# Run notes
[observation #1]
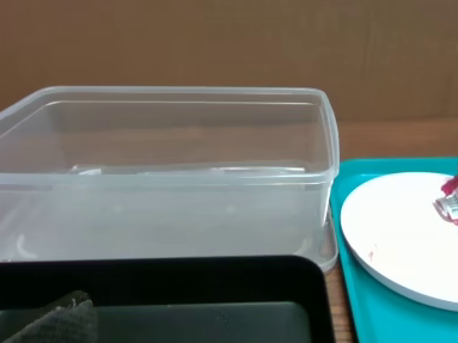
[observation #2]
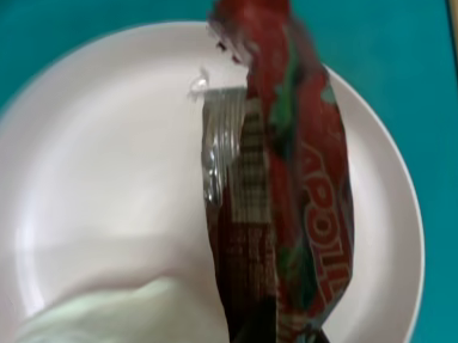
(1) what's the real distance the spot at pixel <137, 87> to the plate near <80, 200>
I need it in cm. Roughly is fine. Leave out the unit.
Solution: 5
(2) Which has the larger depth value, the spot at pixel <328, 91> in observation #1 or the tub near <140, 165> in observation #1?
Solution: spot at pixel <328, 91> in observation #1
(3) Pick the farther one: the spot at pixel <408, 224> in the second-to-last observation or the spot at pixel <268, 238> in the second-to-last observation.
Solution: spot at pixel <408, 224> in the second-to-last observation
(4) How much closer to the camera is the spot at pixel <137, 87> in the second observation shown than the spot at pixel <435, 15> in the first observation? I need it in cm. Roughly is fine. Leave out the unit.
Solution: 36
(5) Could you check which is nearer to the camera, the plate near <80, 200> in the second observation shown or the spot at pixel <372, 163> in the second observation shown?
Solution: spot at pixel <372, 163> in the second observation shown
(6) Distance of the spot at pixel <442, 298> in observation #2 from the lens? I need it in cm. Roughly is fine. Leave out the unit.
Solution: 16
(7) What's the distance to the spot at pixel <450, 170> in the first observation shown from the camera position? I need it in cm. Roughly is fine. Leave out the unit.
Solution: 44
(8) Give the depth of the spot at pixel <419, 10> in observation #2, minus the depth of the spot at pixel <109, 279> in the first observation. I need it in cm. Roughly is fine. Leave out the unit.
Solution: -15
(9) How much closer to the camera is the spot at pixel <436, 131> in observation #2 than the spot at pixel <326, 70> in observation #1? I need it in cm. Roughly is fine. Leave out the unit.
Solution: 41
